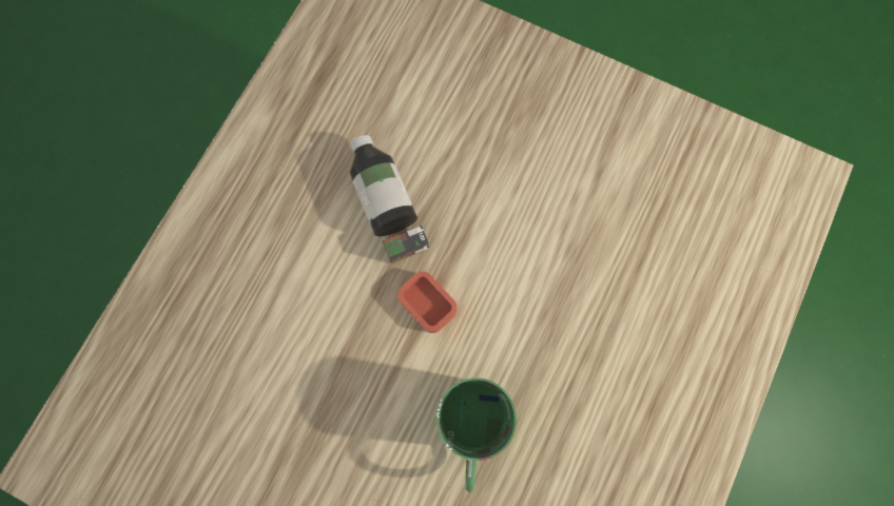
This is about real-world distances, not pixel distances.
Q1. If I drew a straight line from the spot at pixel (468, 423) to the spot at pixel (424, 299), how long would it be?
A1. approx. 17.3 centimeters

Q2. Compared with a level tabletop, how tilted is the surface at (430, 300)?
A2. approx. 0 degrees

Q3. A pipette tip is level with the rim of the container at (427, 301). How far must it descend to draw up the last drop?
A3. approx. 1.8 centimeters

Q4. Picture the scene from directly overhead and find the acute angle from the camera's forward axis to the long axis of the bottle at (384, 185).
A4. approx. 22 degrees

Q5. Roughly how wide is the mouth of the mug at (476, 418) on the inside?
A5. approx. 8.6 centimeters

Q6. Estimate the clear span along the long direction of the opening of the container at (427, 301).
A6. approx. 6.2 centimeters

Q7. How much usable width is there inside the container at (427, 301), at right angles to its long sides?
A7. approx. 4.0 centimeters

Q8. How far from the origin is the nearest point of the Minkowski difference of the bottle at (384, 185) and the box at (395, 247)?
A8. approx. 1.5 centimeters

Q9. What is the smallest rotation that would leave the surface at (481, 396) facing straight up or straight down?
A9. approx. 0 degrees

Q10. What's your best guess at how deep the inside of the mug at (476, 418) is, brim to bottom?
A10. approx. 10.5 centimeters

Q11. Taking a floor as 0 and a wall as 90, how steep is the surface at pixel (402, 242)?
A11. approx. 0 degrees

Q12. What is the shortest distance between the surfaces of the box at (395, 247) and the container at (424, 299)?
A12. approx. 3.0 centimeters

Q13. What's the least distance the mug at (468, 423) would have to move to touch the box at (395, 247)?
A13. approx. 18.6 centimeters

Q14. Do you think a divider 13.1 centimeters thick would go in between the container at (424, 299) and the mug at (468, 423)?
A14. no

